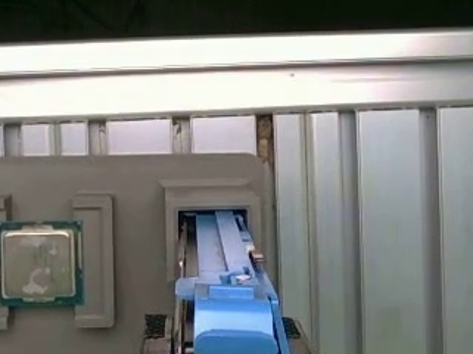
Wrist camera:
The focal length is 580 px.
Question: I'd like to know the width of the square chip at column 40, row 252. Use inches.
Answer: 1.4

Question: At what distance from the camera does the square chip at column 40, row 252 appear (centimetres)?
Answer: 25.8

